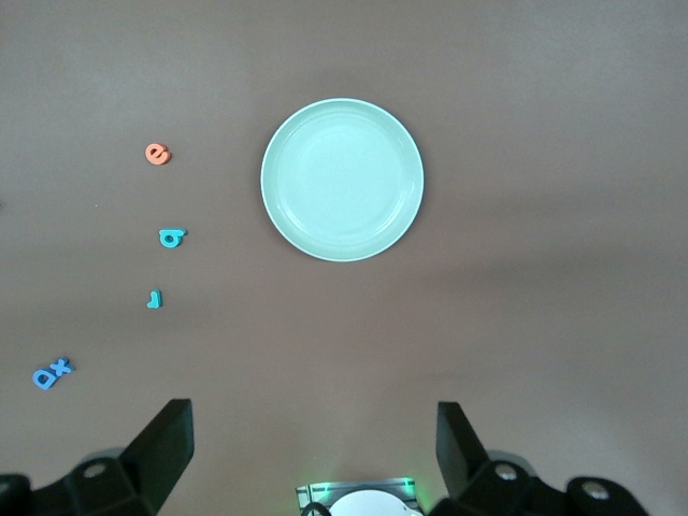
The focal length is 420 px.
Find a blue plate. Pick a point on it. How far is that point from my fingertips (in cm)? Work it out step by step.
Where the fingertips would meet: pixel (319, 411), depth ≈ 16.4 cm
Blue plate: pixel (342, 167), depth ≈ 52.4 cm
Ahead = object depth − fingertip depth = 52.4 − 16.4 = 36.0 cm
Right of the fingertips ≈ 0.5 cm
Down from the fingertips ≈ -17.6 cm
Straight-line distance = √(ahead² + right² + down²) = √(36.0² + 0.5² + (-17.6)²) = 40.1 cm
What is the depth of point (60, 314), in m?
0.59
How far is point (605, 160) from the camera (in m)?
0.53
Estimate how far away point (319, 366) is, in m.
0.62
